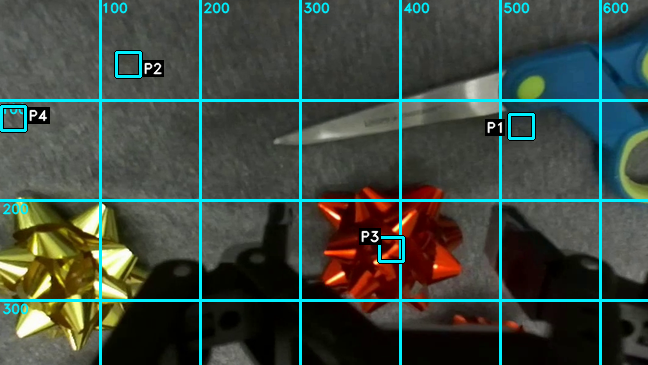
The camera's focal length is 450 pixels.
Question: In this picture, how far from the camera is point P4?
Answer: Approximately 16.5 cm.

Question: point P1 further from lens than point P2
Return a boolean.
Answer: True

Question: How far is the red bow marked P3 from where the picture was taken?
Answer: Approximately 17.6 cm.

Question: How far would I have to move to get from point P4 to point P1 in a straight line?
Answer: Approximately 19.6 cm.

